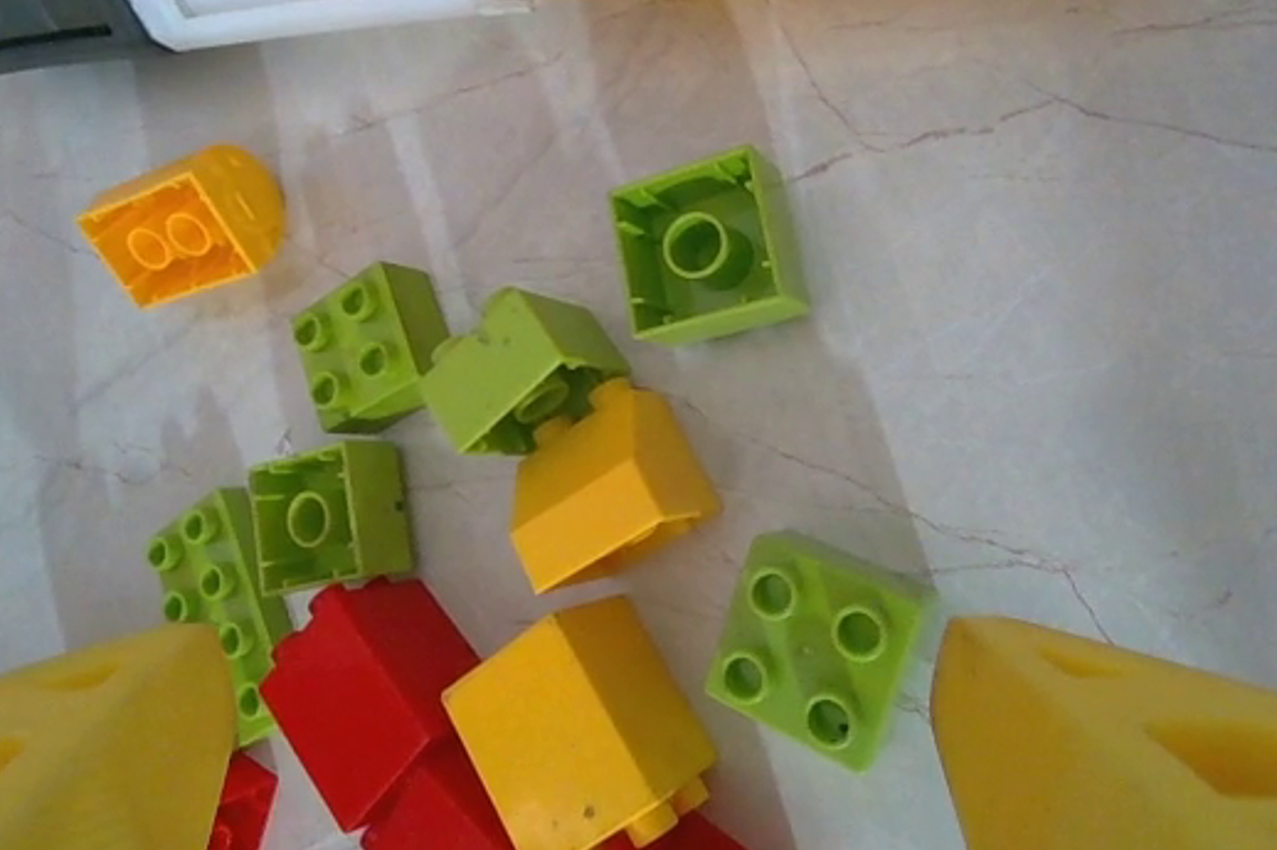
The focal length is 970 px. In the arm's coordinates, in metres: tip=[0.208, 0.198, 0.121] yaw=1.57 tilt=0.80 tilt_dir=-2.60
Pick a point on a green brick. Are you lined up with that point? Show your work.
Green brick: at (822, 636)
Where the gripper would land if lowered straight down: (822, 593)
Error right in the image ≈ -0.001 m
Error up in the image ≈ -0.007 m
Image right, in the arm's axes = (cos(yaw), sin(yaw)) = (cos(1.57), sin(1.57)) = (0.001, 1.000)
Image up, in the arm's axes = (-sin(yaw), cos(yaw)) = (-1.000, 0.001)
Move = error right × image right + error up × image up = -0.001 × (0.001, 1.000) + (-0.007) × (-1.000, 0.001) = (0.007, -0.001) m
Goal = tip + move = (0.208, 0.198) + (0.007, -0.001) = (0.215, 0.197) m
Length of the move = √(0.007² + (-0.001)²) = 0.007 m
Lined up (within 0.02 m)? 0.007 < 0.02, so yes
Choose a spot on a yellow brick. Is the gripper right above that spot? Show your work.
Yellow brick: at (587, 735)
Where the gripper would land if lowered straight down: (822, 593)
Error right in the image ≈ -0.042 m
Error up in the image ≈ -0.025 m
Image right, in the arm's axes = (cos(yaw), sin(yaw)) = (cos(1.57), sin(1.57)) = (0.001, 1.000)
Image up, in the arm's axes = (-sin(yaw), cos(yaw)) = (-1.000, 0.001)
Move = error right × image right + error up × image up = -0.042 × (0.001, 1.000) + (-0.025) × (-1.000, 0.001) = (0.025, -0.042) m
Goal = tip + move = (0.208, 0.198) + (0.025, -0.042) = (0.233, 0.156) m
Length of the move = √(0.025² + (-0.042)²) = 0.049 m
Lined up (within 0.02 m)? 0.049 ≥ 0.02, so no
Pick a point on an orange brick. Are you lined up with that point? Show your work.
Orange brick: at (181, 225)
Where the gripper would land if lowered straight down: (822, 593)
Error right in the image ≈ -0.165 m
Error up in the image ≈ 0.092 m
Image right, in the arm's axes = (cos(yaw), sin(yaw)) = (cos(1.57), sin(1.57)) = (0.001, 1.000)
Image up, in the arm's axes = (-sin(yaw), cos(yaw)) = (-1.000, 0.001)
Move = error right × image right + error up × image up = -0.165 × (0.001, 1.000) + 0.092 × (-1.000, 0.001) = (-0.092, -0.165) m
Goal = tip + move = (0.208, 0.198) + (-0.092, -0.165) = (0.116, 0.033) m
Length of the move = √((-0.092)² + (-0.165)²) = 0.189 m
Lined up (within 0.02 m)? 0.189 ≥ 0.02, so no
